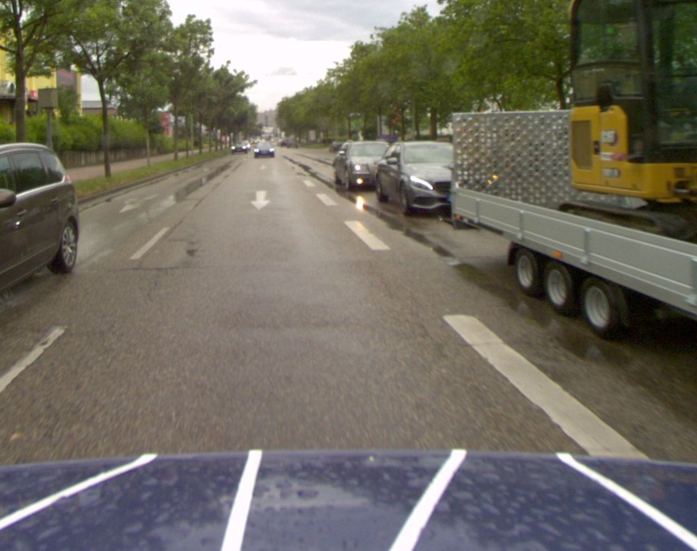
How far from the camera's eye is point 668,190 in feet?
16.2

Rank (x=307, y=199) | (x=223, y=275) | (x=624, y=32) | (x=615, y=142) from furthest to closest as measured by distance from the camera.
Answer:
(x=307, y=199)
(x=223, y=275)
(x=624, y=32)
(x=615, y=142)

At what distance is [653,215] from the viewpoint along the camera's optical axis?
16.2ft

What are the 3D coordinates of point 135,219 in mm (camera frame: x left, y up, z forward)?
(4750, 1164, 12748)

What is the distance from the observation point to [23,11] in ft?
44.9

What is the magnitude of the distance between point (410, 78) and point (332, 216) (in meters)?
34.4

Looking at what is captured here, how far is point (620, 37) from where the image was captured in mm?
5786

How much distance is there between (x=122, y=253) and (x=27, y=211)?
3164 mm

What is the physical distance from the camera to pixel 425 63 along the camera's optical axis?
45676mm

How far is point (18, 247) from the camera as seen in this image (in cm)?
548

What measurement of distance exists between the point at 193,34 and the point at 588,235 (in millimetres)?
34456

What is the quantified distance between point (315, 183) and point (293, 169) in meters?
11.5

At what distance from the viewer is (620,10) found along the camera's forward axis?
5.57 metres

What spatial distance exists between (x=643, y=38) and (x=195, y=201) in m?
13.4

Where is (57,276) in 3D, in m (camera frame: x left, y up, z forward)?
(3.45, -0.05, 6.80)

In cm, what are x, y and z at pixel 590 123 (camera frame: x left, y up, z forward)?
(-211, 138, 561)

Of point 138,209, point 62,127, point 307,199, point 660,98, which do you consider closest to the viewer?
point 660,98

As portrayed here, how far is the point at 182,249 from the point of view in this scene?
935 centimetres

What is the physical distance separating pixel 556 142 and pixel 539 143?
9.2 inches

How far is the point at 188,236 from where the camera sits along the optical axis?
34.0 feet

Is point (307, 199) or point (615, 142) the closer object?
point (615, 142)

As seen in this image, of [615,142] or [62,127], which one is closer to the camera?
[615,142]

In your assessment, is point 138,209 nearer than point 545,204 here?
No
